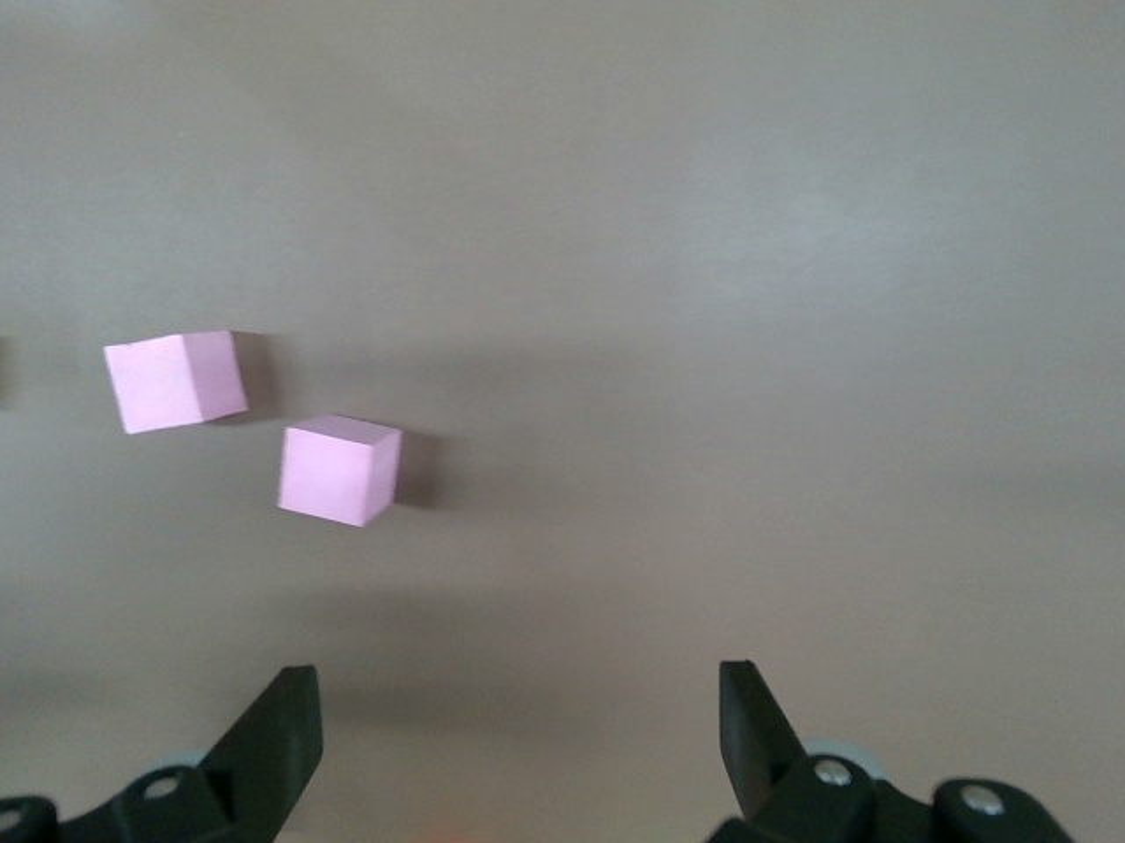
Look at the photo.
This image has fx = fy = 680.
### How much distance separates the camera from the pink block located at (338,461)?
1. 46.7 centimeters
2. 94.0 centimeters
1

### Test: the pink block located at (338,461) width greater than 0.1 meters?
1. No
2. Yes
1

